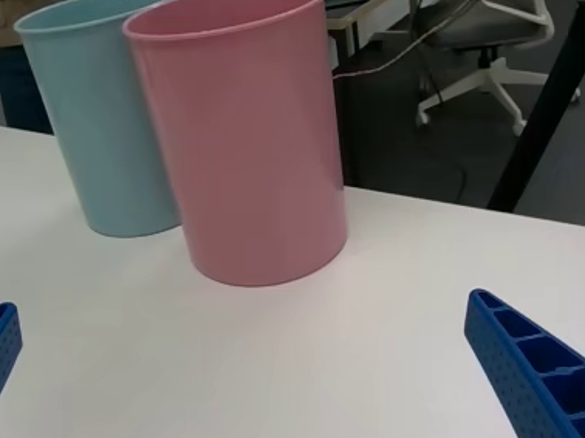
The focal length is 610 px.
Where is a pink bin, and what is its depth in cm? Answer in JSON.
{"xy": [242, 109], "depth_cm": 43.3}
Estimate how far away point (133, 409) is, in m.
0.404
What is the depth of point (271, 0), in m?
0.541
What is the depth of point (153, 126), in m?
0.538
